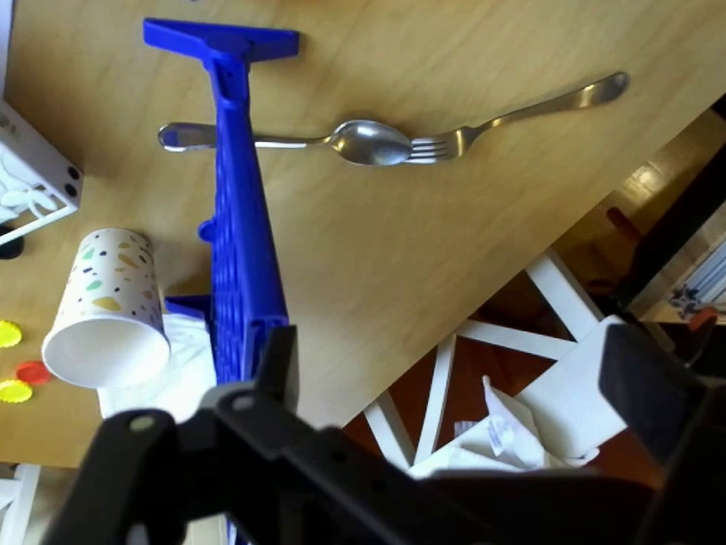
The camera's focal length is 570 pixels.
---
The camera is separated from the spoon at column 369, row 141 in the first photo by 44.4 centimeters.
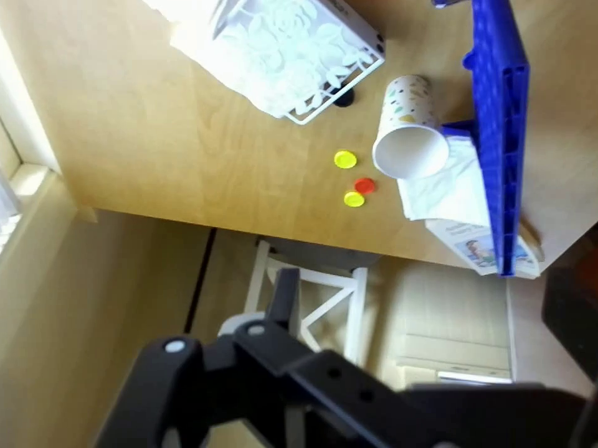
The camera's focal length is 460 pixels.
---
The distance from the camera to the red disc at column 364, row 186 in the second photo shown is 73.8 centimeters.
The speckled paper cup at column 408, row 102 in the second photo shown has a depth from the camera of 52.3 centimeters.
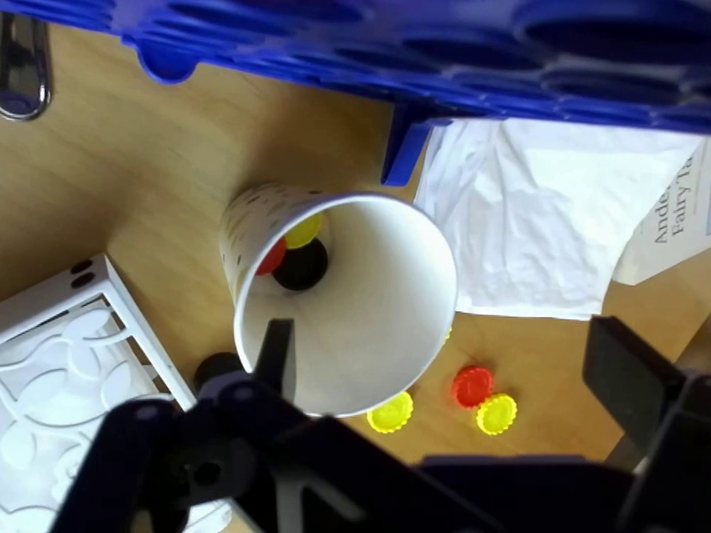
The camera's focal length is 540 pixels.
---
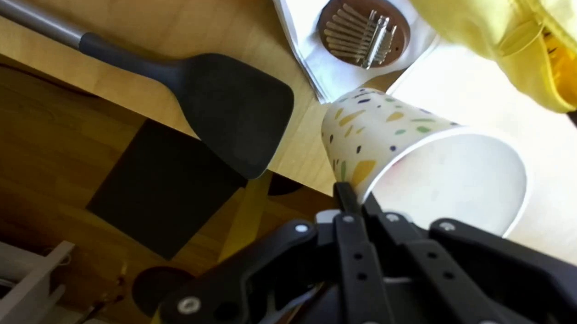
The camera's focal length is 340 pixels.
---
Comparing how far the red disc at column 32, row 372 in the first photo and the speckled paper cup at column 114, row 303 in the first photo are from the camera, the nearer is the speckled paper cup.
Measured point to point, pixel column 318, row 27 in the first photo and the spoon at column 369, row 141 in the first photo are 9.4 centimeters apart.
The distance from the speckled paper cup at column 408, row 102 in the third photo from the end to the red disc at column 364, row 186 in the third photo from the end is 23.0 centimeters.
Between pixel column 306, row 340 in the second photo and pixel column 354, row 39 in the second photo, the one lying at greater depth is pixel column 306, row 340 in the second photo.
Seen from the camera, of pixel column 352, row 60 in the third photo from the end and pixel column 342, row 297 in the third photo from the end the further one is pixel column 342, row 297 in the third photo from the end.
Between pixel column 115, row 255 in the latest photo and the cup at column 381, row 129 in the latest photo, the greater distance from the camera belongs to pixel column 115, row 255 in the latest photo.
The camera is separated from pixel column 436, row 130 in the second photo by 49.8 centimeters.
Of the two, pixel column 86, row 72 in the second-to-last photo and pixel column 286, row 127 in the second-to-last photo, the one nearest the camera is pixel column 86, row 72 in the second-to-last photo.
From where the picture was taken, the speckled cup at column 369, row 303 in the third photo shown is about 25.6 centimeters away.
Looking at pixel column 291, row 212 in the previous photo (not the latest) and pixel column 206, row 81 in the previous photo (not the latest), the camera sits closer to pixel column 291, row 212 in the previous photo (not the latest).
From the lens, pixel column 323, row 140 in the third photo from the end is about 67.3 centimeters away.
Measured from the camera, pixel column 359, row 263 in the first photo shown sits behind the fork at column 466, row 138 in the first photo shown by 10.6 centimeters.
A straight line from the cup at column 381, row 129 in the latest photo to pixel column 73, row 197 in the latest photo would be 147.0 centimeters long.
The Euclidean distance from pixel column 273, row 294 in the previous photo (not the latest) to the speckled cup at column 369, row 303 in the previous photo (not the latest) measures 5.7 centimeters.
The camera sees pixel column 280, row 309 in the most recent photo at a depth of 11.1 centimeters.
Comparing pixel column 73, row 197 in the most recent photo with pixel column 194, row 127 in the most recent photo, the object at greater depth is pixel column 73, row 197 in the most recent photo.
